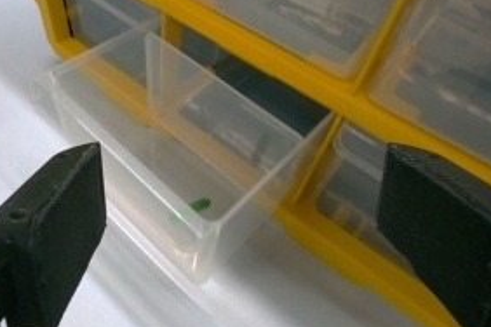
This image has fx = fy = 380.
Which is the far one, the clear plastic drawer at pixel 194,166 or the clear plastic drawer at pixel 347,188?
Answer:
The clear plastic drawer at pixel 194,166, by depth.
